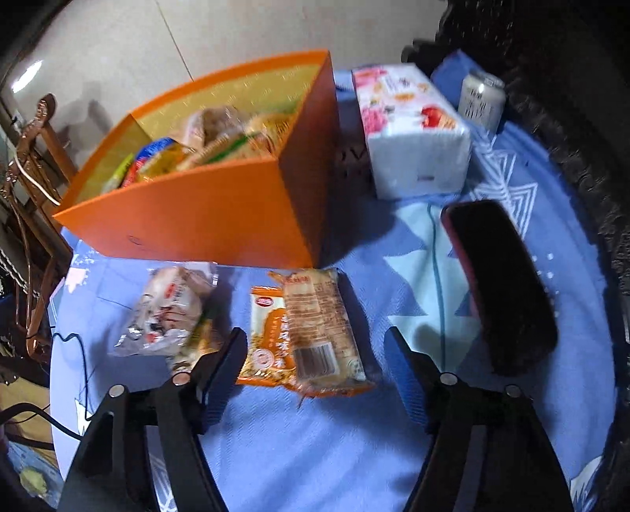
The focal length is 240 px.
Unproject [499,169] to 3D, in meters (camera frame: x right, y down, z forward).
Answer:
(0.212, -0.115, 0.204)

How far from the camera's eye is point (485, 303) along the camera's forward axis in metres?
0.157

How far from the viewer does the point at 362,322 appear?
17.3 cm

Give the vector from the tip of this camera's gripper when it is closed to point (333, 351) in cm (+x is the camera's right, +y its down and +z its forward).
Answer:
(0.9, 1.2, 0.7)

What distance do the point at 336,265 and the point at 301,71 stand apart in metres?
0.227

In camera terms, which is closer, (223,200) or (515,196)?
(223,200)

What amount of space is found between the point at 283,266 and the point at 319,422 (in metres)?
0.125

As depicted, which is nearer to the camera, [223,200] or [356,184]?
[223,200]

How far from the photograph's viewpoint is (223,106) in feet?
0.709

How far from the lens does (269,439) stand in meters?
0.145

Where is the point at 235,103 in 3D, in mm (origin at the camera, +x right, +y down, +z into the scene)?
(-109, -221, 258)

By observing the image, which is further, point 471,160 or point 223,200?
point 471,160

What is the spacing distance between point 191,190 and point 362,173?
0.176 m

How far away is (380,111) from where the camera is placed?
166 millimetres

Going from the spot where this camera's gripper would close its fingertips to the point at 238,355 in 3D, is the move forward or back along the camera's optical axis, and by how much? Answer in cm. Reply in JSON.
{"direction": "back", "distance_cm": 3.2}

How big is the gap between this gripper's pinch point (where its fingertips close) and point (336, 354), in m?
0.018

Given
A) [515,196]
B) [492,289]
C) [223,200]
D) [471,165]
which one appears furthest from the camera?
[471,165]

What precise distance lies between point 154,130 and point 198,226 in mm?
309

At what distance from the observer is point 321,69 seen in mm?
153

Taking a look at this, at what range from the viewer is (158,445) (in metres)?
0.146

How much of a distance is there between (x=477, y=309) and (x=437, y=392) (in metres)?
0.128

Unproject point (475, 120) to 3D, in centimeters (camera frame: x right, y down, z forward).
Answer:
(21.2, -19.7, 22.8)

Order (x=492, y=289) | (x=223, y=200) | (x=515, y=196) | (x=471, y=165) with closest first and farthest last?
1. (x=223, y=200)
2. (x=492, y=289)
3. (x=515, y=196)
4. (x=471, y=165)

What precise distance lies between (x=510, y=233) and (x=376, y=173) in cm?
14.3

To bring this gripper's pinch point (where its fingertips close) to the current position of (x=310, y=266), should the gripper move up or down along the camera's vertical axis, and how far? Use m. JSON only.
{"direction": "up", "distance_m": 0.038}

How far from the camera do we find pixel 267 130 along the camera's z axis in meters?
0.178

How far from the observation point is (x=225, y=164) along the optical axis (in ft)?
0.336
